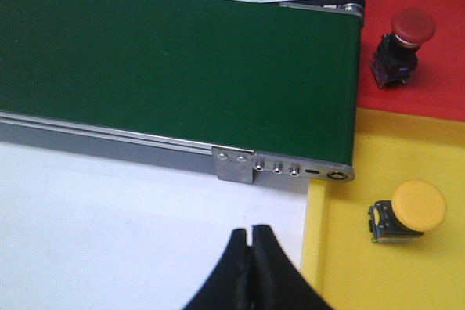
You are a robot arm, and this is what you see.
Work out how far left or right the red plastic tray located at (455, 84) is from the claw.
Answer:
About 21.1 centimetres right, I think.
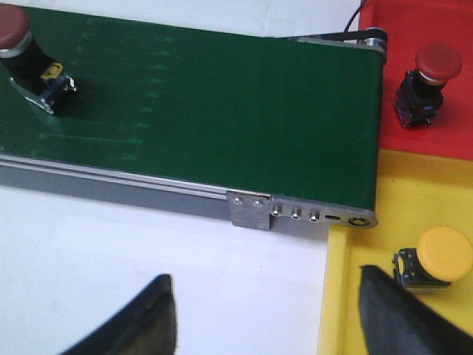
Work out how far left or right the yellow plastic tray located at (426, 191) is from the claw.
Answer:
About 14.5 centimetres right, I think.
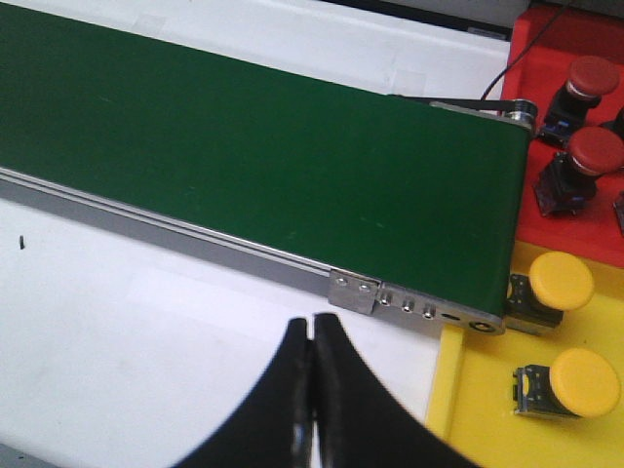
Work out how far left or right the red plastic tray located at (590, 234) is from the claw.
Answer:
About 22.3 centimetres right, I think.
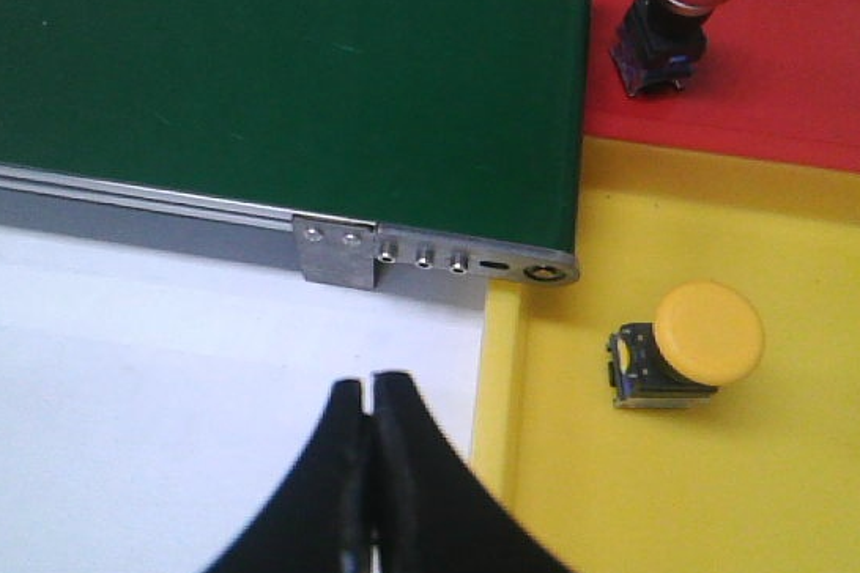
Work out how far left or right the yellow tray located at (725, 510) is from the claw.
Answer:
About 14.5 centimetres right, I think.
